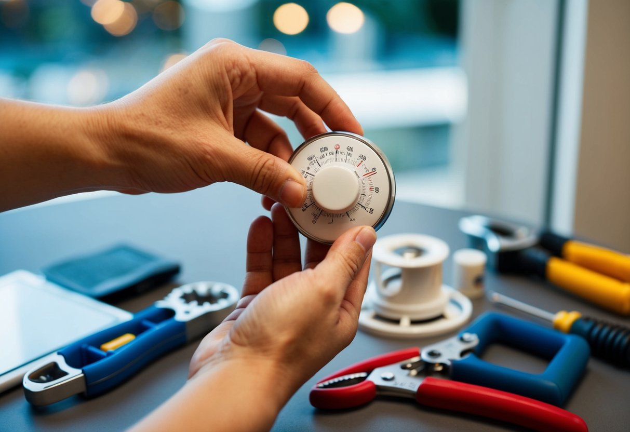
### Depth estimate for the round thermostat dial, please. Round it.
approximately 58 cm

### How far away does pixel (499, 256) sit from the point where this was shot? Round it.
approximately 74 cm

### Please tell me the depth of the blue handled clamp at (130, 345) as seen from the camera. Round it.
approximately 59 cm

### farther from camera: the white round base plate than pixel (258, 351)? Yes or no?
yes

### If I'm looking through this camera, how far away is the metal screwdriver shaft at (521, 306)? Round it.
approximately 67 cm

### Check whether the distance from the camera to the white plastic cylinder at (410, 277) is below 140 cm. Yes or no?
yes

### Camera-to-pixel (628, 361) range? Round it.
approximately 59 cm

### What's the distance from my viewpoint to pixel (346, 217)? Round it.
approximately 59 cm

